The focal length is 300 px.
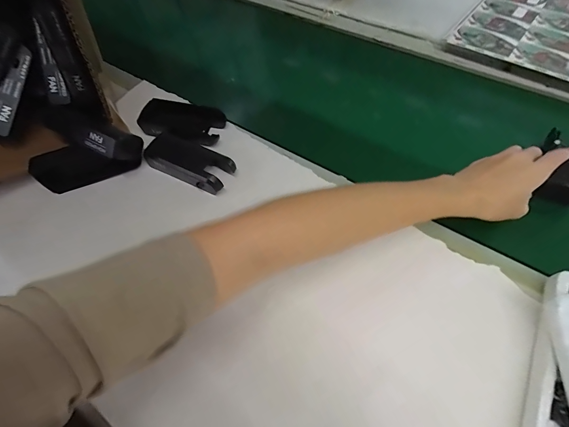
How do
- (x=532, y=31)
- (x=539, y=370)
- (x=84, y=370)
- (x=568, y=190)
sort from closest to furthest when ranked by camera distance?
(x=84, y=370)
(x=539, y=370)
(x=568, y=190)
(x=532, y=31)

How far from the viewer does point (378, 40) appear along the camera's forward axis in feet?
1.728

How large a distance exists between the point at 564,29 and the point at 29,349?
2.582 feet

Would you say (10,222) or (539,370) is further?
(10,222)

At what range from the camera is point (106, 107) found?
1.254 ft

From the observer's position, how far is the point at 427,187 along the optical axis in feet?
0.917

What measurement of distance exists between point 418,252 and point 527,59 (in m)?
0.402

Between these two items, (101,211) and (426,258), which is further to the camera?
(101,211)

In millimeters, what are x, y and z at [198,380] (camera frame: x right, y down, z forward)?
(-74, 143, 262)

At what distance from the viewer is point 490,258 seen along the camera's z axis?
1.002 ft

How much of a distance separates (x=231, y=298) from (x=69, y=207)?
0.310 meters

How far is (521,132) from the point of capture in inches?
15.88

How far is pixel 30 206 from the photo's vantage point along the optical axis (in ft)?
1.249

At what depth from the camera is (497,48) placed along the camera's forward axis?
0.484 m

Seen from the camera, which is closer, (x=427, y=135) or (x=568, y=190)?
(x=568, y=190)

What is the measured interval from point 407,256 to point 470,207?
3.01 inches

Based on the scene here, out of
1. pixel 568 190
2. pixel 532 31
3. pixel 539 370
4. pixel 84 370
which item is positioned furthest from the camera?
pixel 532 31

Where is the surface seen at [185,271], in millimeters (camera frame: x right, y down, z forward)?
(-60, 35, 185)

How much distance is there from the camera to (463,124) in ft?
1.394

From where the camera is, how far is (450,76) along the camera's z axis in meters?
0.460

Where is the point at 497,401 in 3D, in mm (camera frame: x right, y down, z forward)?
(167, 148, 239)

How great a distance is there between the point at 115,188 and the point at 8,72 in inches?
6.51

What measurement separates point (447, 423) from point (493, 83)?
447 millimetres
